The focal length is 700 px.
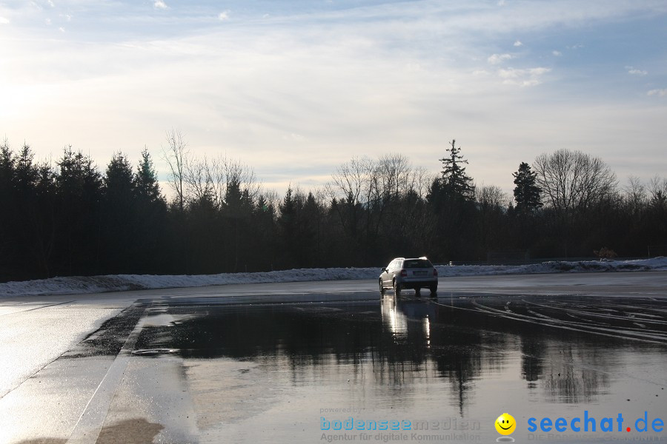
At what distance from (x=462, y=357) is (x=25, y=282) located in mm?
40807

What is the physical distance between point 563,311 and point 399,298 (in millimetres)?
10325

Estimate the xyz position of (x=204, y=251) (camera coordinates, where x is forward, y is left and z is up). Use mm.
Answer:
(74625, 13637, -3183)

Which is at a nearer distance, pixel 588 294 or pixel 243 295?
pixel 588 294

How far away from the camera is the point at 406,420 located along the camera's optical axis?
7.25 metres

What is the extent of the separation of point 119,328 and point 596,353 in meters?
12.1

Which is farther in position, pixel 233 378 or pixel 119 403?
pixel 233 378

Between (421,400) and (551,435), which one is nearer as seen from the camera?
(551,435)

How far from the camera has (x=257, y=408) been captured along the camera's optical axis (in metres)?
8.09

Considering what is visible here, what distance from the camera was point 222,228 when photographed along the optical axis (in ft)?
251

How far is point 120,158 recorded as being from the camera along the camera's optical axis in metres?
73.5

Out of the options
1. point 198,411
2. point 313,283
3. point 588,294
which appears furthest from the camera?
point 313,283

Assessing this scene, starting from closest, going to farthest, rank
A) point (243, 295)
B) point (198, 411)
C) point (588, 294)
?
point (198, 411)
point (588, 294)
point (243, 295)

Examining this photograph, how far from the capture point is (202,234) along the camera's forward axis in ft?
245

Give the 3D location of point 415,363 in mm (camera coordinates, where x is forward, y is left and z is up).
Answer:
(11078, -1289, -2235)

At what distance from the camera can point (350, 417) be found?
748cm

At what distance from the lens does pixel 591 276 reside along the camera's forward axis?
163ft

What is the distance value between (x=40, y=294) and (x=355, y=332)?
33011 mm

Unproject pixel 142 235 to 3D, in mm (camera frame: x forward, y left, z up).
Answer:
(65875, 17867, -1284)

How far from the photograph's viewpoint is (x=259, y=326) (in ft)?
59.2

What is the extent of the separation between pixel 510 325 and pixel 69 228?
53.2 m

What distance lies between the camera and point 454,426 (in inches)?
273

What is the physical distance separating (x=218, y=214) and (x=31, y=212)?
22.6m
